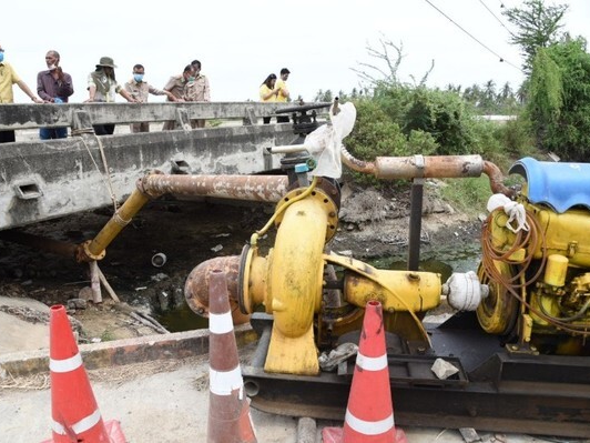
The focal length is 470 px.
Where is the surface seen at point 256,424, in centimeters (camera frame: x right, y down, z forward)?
(-22, 115, 266)

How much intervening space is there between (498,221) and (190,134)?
238 inches

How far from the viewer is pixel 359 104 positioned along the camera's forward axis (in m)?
13.1

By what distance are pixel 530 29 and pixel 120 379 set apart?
22786 mm

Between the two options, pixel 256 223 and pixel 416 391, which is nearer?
pixel 416 391

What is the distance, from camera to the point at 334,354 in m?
2.70

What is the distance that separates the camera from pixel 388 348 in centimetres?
308

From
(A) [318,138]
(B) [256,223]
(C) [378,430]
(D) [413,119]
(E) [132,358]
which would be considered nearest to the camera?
(C) [378,430]

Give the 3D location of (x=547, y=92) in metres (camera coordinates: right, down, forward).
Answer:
(8.60, -4.39, 16.35)

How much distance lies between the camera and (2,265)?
24.2 feet

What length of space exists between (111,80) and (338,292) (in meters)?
6.66

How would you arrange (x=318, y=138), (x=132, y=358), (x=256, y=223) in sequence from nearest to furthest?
1. (x=318, y=138)
2. (x=132, y=358)
3. (x=256, y=223)

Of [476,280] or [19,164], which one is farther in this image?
[19,164]

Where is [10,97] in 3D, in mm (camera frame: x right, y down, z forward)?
(-4010, -1751, 6524)

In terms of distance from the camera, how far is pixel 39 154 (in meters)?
5.74

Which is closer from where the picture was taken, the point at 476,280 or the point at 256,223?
the point at 476,280

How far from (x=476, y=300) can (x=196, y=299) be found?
1737mm

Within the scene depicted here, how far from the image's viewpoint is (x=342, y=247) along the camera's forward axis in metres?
10.6

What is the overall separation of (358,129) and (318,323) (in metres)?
10.2

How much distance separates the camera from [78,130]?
630 centimetres

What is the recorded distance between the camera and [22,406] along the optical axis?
2787mm

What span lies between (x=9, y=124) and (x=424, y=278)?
208 inches

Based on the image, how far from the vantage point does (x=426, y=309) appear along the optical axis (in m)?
2.79
